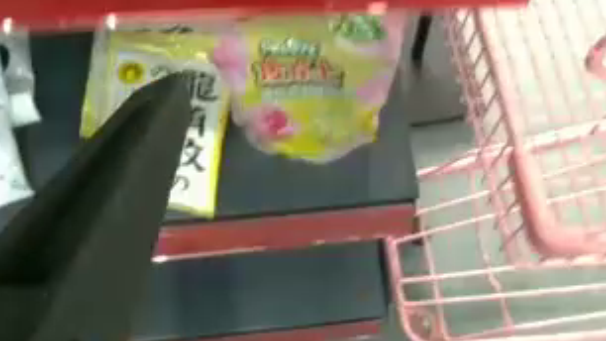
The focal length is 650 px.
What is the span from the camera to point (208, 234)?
68.4 centimetres

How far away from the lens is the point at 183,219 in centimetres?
66.2

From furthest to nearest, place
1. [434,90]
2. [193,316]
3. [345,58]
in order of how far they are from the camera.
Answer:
[434,90]
[193,316]
[345,58]

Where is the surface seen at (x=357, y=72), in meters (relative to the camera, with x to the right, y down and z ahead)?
(0.051, -0.089, 0.583)

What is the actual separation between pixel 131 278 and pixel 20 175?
61.9 cm

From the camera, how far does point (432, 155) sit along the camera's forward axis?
1.196 metres

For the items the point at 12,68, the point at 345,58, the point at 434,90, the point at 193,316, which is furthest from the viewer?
the point at 434,90

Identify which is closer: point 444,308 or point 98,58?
point 98,58

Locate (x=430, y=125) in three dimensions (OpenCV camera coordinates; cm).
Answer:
(24.6, -8.4, 120.8)

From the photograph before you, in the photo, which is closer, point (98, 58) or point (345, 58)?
point (345, 58)

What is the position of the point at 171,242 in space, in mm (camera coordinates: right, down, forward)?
(-130, 72, 686)

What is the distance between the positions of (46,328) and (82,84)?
2.220ft

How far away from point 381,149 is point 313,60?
6.49 inches

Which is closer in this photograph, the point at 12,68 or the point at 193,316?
the point at 12,68

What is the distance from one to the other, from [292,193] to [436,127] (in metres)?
0.599

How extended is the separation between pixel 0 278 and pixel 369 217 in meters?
0.614

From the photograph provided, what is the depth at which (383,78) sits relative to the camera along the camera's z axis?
1.963ft

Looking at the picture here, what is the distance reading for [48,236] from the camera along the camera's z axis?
9.2 centimetres

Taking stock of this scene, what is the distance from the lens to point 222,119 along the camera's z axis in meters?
0.692

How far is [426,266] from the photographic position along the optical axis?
1149 millimetres

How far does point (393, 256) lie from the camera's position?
1.096 m

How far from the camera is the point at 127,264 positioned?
0.104m

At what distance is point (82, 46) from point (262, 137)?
230 mm
